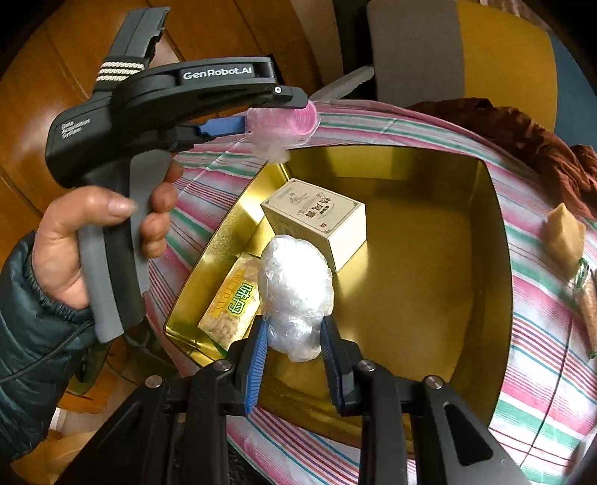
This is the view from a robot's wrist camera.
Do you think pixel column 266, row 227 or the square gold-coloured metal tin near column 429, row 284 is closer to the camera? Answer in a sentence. Of pixel column 266, row 227 and the square gold-coloured metal tin near column 429, row 284, nearest the camera position is the square gold-coloured metal tin near column 429, row 284.
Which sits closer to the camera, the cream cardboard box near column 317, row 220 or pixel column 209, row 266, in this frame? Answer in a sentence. Of the cream cardboard box near column 317, row 220 and pixel column 209, row 266, the camera is closer to the cream cardboard box near column 317, row 220.
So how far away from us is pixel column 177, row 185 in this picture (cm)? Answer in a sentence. Judging by eye, pixel column 177, row 185 is 49.5 cm from the camera.
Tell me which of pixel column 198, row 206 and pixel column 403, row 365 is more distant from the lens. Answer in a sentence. Of pixel column 198, row 206 and pixel column 403, row 365, the camera is farther from pixel column 198, row 206.
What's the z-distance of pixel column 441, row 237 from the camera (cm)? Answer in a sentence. The depth of pixel column 441, row 237 is 20.2 cm.
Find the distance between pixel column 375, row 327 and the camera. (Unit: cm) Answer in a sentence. Pixel column 375, row 327 has a depth from the camera of 18.3 cm.
